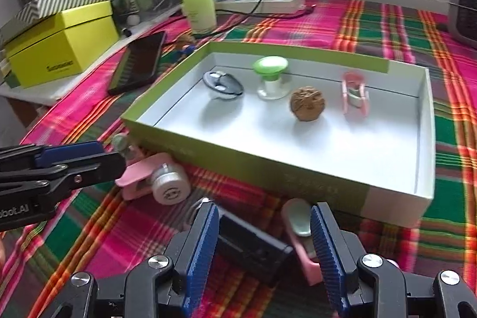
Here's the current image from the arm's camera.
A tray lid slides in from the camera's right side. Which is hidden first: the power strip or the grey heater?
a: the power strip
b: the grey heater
b
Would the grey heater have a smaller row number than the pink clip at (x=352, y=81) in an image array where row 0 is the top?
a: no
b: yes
b
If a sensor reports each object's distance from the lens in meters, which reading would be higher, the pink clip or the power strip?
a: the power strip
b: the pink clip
a
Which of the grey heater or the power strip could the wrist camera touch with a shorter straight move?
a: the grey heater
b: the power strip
a
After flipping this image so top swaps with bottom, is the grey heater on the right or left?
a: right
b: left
a
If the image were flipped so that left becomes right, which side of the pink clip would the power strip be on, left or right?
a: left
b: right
b
